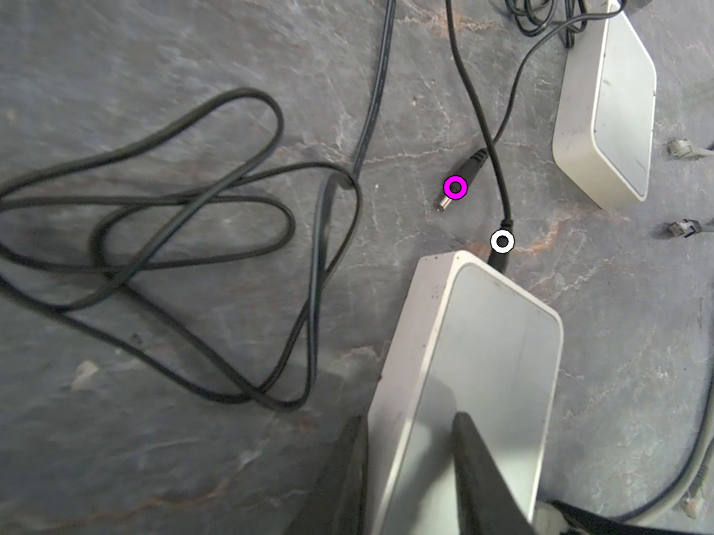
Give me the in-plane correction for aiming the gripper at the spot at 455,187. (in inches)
0.9 to the right; 2.3 up
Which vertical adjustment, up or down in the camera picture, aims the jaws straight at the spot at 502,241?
up
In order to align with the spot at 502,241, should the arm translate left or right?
right
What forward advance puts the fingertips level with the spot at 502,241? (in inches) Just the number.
2.5
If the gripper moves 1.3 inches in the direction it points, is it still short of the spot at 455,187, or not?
yes
